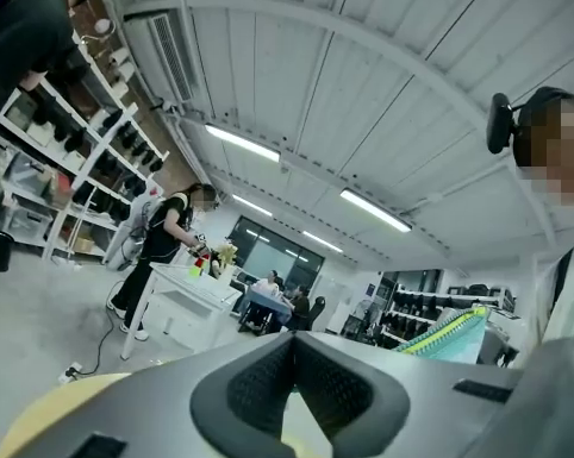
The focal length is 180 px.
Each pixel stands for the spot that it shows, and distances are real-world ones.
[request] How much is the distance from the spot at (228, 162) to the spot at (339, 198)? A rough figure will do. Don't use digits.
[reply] Two hundred seventy-nine centimetres.
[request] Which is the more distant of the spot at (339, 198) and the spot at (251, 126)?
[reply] The spot at (339, 198).
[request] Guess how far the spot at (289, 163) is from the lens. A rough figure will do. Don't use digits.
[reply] Two hundred eighty-two centimetres.
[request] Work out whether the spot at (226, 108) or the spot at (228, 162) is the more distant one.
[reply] The spot at (228, 162).
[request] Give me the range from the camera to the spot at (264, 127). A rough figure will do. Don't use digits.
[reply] Two hundred sixty-four centimetres.
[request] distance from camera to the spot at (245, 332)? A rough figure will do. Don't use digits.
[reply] Two hundred ninety-one centimetres.
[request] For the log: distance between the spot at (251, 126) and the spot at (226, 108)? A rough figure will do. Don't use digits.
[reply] Forty-nine centimetres.
